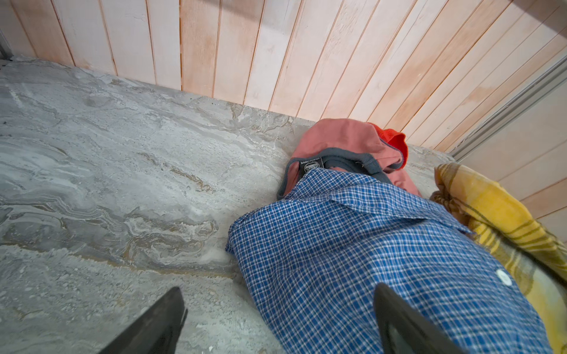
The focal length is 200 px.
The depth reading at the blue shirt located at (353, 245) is 17.8cm.
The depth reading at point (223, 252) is 24.8cm.
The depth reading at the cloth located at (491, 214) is 23.3cm.
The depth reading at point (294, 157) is 36.0cm.
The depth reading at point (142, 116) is 34.2cm.
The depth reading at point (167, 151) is 31.3cm.
